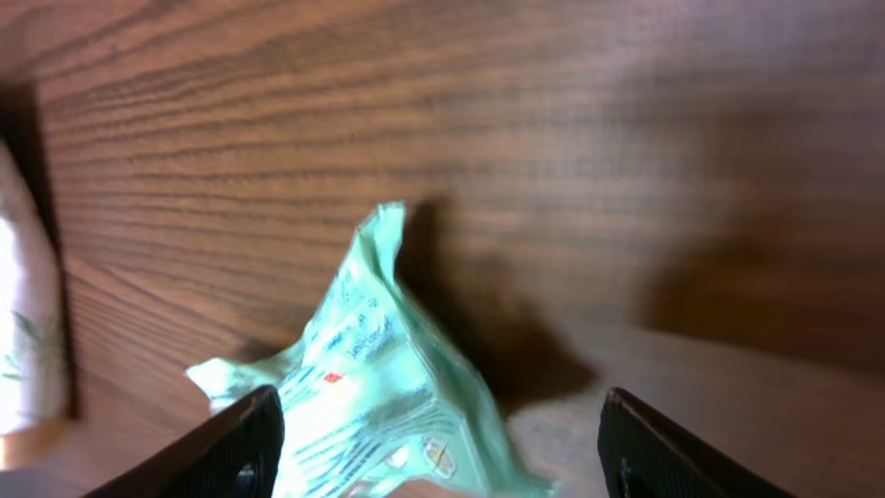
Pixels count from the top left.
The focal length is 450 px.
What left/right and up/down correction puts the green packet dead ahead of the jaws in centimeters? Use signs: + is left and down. [1.3, 3.0]
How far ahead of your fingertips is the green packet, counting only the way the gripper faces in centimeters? 2.6
